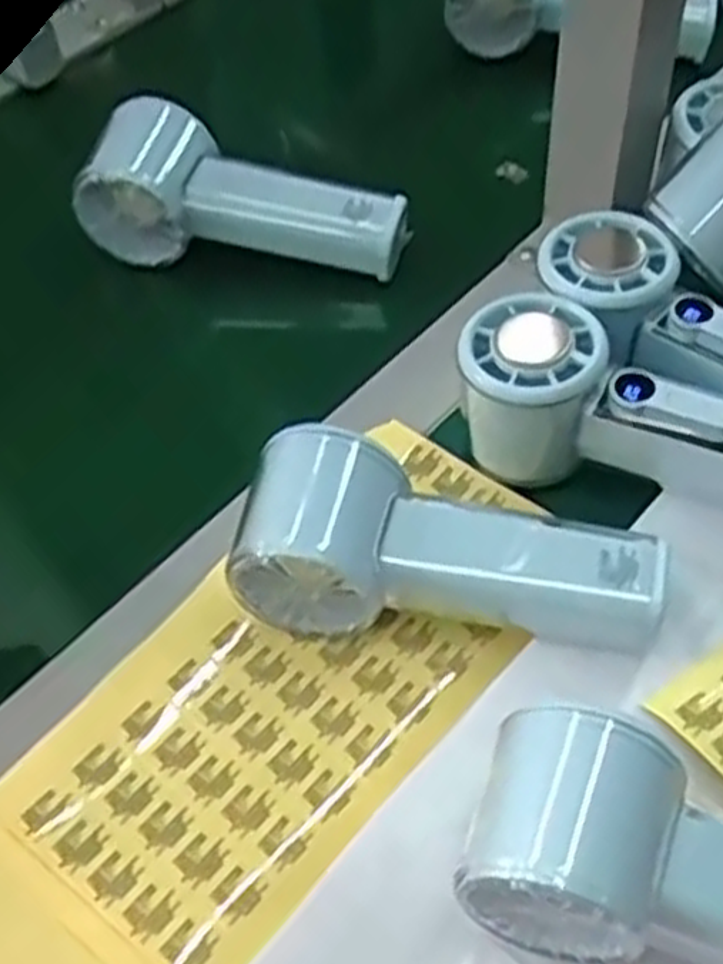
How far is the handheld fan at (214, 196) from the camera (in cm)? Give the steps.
Opposite edges: (89, 158), (389, 281)
Real size ≈ 15.4 cm
Apparent size = √((389 − 89)² + (281 − 158)²) = 324 px
Focal length ≈ 1050 px
Depth = focal length × real size ÷ apparent size = 1050 × 15.4 ÷ 324 = 49.9 cm
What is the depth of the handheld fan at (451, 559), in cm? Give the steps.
Opposite edges: (245, 506), (651, 642)
Real size ≈ 15.5 cm
Apparent size = √((651 − 245)² + (642 − 506)²) = 428 px
Depth = focal length × real size ÷ apparent size = 1050 × 15.5 ÷ 428 = 38.0 cm
